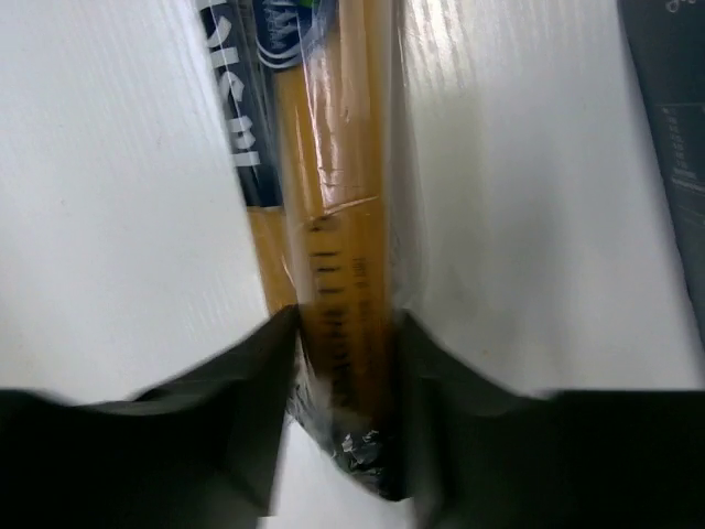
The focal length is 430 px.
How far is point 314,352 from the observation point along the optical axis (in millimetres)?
128

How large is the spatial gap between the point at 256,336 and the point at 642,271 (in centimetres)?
13.3

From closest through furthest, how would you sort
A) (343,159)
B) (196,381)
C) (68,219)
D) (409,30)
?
(196,381) → (343,159) → (409,30) → (68,219)

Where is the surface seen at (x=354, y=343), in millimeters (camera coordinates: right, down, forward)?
(-2, 23, 124)

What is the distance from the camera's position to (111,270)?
0.621 ft

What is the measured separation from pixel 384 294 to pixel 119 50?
0.134m

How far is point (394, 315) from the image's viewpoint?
0.427 ft

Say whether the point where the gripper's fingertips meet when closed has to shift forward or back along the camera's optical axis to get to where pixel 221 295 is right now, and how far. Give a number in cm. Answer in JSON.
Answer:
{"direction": "forward", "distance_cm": 3.4}

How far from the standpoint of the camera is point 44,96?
0.168 meters

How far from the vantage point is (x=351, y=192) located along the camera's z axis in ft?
0.363

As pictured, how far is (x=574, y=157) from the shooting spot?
0.143 metres

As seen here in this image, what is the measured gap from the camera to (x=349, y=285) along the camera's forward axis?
119 millimetres

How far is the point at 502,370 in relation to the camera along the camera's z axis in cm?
17.2

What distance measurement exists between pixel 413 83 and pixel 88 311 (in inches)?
6.89

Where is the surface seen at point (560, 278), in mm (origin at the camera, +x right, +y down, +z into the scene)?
(72, 6, 157)

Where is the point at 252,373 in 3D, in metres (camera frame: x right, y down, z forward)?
(-0.023, 0.023, 0.089)

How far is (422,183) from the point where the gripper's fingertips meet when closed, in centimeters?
5.4

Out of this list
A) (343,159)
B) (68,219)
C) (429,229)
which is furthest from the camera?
(68,219)

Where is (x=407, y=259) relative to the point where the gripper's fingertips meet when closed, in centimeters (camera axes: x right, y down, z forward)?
(2.3, -2.0, 1.6)

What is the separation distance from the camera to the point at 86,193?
0.179 meters

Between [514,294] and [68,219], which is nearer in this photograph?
[514,294]

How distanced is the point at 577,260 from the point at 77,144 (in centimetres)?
19.8

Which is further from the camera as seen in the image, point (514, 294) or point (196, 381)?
point (514, 294)

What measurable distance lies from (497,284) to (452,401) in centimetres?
10.0

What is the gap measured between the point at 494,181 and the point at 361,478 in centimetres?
10.8

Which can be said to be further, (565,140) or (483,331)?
(483,331)

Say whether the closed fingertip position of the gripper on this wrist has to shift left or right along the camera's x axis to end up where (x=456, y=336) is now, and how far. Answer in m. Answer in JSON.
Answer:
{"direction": "right", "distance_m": 0.043}
